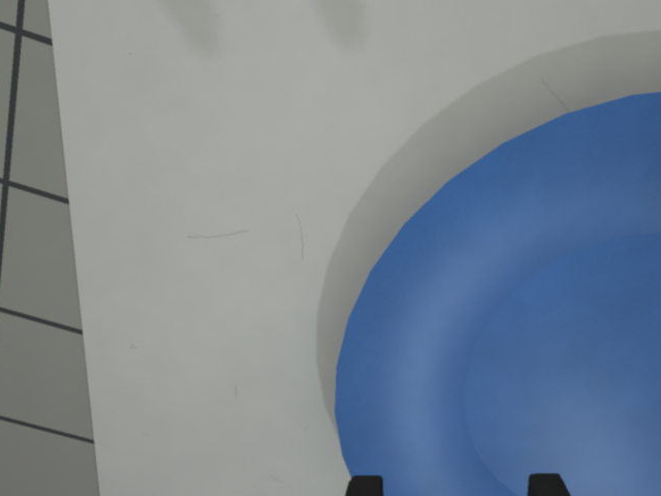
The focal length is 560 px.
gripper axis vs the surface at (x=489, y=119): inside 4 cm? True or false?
false
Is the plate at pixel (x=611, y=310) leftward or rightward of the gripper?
right
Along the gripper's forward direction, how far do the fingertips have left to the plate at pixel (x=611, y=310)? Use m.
0.085 m
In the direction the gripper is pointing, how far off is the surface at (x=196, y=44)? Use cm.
8.8 cm
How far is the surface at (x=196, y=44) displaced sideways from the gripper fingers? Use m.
0.078 m left
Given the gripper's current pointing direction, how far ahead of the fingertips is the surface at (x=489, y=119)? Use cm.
8.8 cm
